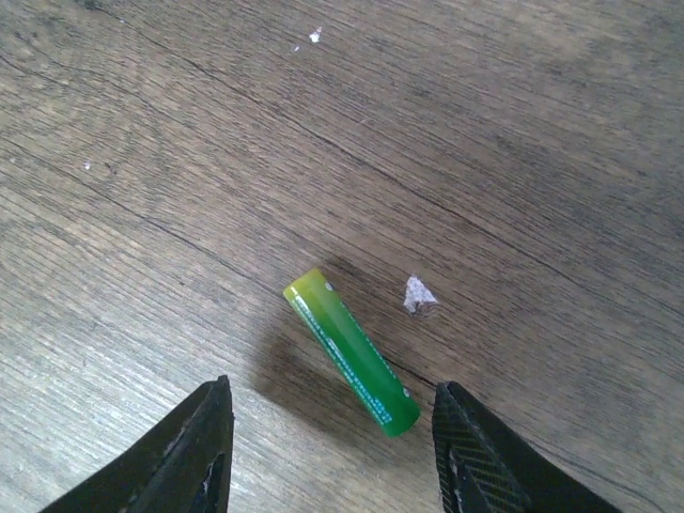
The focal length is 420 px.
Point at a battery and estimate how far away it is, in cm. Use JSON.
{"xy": [352, 354], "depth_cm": 9.5}
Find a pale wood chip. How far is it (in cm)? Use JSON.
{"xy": [416, 296], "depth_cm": 10.2}
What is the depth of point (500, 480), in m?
0.064
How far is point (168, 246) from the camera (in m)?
0.110
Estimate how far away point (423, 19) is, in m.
0.099
